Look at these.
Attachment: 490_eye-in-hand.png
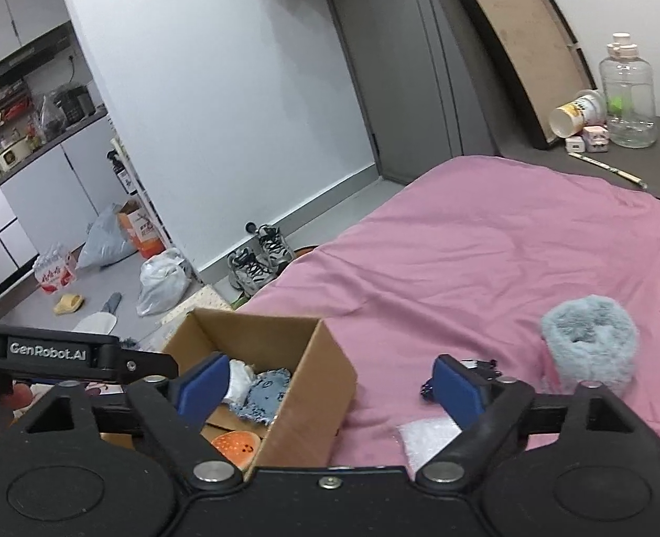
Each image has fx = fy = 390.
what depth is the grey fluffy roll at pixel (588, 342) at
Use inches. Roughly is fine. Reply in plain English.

It's roughly 10 inches from the lens.

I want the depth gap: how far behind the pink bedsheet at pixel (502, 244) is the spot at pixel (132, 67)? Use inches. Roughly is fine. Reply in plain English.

25 inches behind.

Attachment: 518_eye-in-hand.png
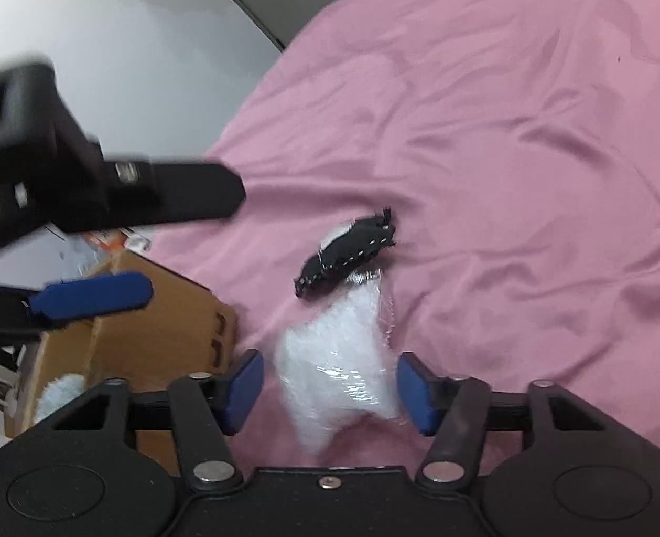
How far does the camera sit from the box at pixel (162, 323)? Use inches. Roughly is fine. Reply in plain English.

The depth is 8 inches.

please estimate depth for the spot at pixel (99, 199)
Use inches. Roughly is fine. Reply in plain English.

The spot at pixel (99, 199) sits about 3 inches away.

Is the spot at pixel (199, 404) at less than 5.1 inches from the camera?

yep

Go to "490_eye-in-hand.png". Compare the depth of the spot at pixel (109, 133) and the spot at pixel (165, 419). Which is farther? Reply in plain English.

The spot at pixel (109, 133), it's more distant.

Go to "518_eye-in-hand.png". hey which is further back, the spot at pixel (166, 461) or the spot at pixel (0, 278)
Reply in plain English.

The spot at pixel (0, 278) is more distant.

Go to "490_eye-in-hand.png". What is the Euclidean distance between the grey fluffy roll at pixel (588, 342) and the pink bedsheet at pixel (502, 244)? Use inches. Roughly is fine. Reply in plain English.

8 inches or so.

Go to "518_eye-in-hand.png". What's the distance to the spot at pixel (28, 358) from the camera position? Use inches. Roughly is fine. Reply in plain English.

About 87 inches.

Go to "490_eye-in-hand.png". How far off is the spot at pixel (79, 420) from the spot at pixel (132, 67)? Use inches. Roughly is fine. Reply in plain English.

It comes to 54 inches.

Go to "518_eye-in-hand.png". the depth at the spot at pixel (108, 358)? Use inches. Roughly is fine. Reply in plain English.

Depth: 7 inches.

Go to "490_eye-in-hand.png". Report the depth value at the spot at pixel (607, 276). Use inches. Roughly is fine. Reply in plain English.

13 inches from the camera.

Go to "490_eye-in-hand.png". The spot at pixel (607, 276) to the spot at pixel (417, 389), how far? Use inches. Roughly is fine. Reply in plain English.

Straight line: 9 inches.

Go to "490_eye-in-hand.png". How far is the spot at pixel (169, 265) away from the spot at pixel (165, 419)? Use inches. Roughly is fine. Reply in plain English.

About 57 inches.

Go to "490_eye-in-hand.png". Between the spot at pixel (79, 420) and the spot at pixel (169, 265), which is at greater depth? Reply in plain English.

The spot at pixel (169, 265) is deeper.

